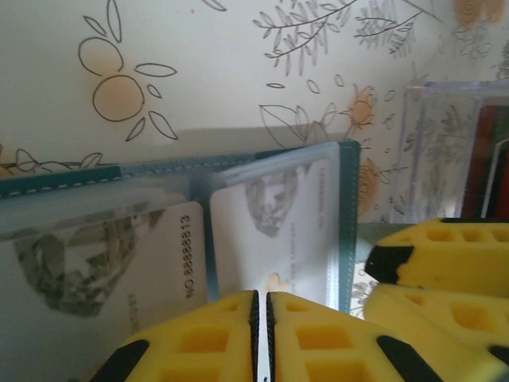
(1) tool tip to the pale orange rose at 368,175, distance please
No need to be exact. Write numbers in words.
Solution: nine centimetres
